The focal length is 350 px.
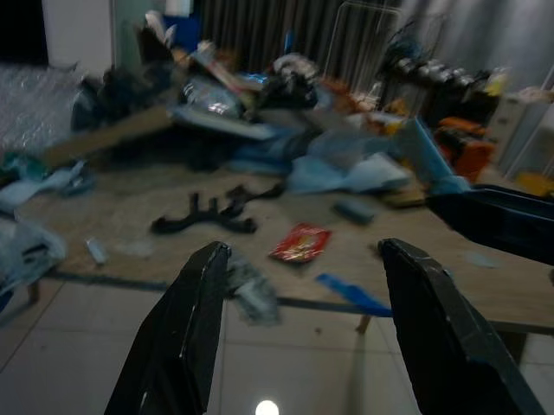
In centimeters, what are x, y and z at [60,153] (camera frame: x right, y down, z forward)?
(-24.5, -5.6, 38.3)

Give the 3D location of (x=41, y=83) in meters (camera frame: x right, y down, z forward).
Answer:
(-0.300, -0.150, 0.432)

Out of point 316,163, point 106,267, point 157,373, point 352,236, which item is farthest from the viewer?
point 316,163

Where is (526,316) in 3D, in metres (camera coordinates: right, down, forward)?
(0.217, 0.101, 0.311)

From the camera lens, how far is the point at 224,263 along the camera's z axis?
0.106m

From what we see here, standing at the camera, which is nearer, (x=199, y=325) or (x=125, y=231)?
(x=199, y=325)

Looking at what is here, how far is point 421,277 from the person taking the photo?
84 millimetres

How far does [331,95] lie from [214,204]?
15.20 inches

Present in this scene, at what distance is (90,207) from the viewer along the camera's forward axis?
0.345 metres

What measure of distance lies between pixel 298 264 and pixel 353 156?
0.697 ft

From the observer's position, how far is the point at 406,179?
0.487 meters

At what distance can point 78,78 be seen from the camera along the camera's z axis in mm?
467

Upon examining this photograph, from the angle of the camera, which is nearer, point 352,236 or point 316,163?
point 352,236

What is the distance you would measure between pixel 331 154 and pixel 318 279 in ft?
0.734

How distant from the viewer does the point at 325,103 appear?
0.682 metres

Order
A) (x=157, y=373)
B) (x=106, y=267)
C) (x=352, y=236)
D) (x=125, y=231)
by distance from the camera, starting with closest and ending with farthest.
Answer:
(x=157, y=373) < (x=106, y=267) < (x=125, y=231) < (x=352, y=236)

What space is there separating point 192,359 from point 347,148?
432 mm

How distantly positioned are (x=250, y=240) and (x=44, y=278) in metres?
0.170

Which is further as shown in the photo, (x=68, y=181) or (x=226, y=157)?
(x=226, y=157)

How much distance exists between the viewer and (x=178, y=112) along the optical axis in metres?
0.427

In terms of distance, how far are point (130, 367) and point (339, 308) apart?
239 millimetres

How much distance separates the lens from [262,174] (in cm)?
49.7

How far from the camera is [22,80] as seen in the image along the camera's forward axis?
1.383ft
